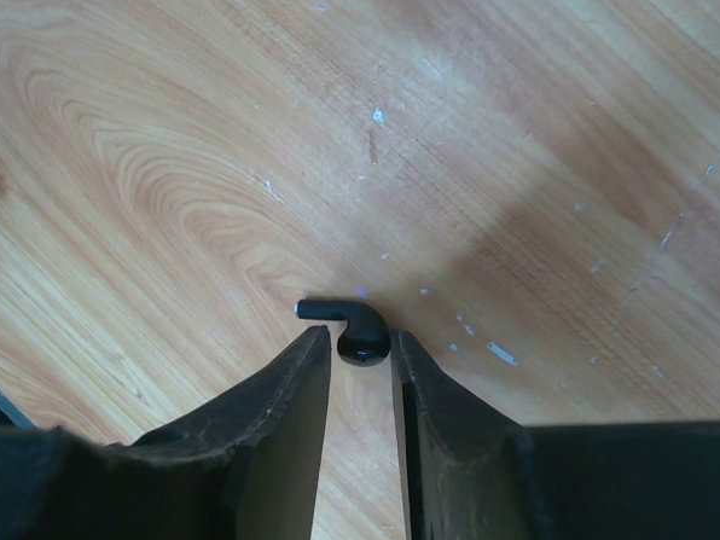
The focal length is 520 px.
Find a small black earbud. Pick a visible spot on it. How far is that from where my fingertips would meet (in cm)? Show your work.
Where the fingertips would meet: pixel (362, 340), depth ≈ 14.9 cm
Small black earbud: pixel (361, 346), depth ≈ 15.1 cm
Ahead = object depth − fingertip depth = 15.1 − 14.9 = 0.2 cm
Right of the fingertips ≈ 0.0 cm
Down from the fingertips ≈ 0.2 cm
Distance = √(ahead² + right² + down²) = √(0.2² + 0.0² + 0.2²) = 0.3 cm
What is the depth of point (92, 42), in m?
0.15
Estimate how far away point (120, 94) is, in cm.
15.7
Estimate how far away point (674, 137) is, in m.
0.11
